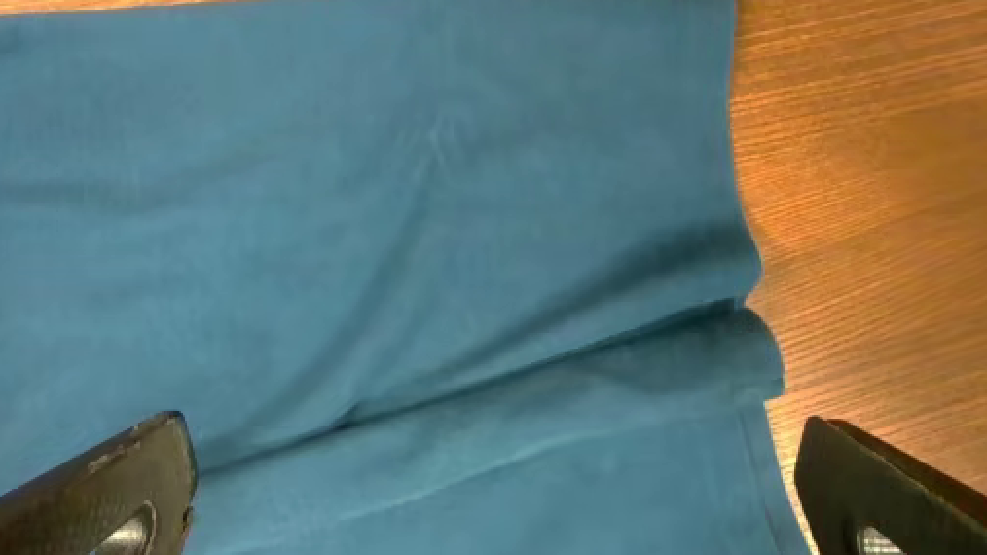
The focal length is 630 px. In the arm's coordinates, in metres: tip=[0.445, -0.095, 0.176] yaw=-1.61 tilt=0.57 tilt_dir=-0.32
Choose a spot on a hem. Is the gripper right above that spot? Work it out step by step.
Hem: at (719, 119)
Spot straight below the gripper: (438, 344)
Offset right in the image ≈ 0.131 m
Offset up in the image ≈ 0.105 m
Image right, in the arm's axes = (cos(yaw), sin(yaw)) = (cos(-1.61), sin(-1.61)) = (-0.039, -0.999)
Image up, in the arm's axes = (-sin(yaw), cos(yaw)) = (0.999, -0.039)
Move = offset right * image right + offset up * image up = 0.131 * (-0.039, -0.999) + 0.105 * (0.999, -0.039) = (0.100, -0.135) m
Goal = tip + move = (0.445, -0.095) + (0.100, -0.135) = (0.545, -0.230) m
Distance to move = sqrt(0.100^2 + (-0.135)^2) = 0.168 m
Lined up (within 0.02 m)? 0.168 >= 0.02, so no
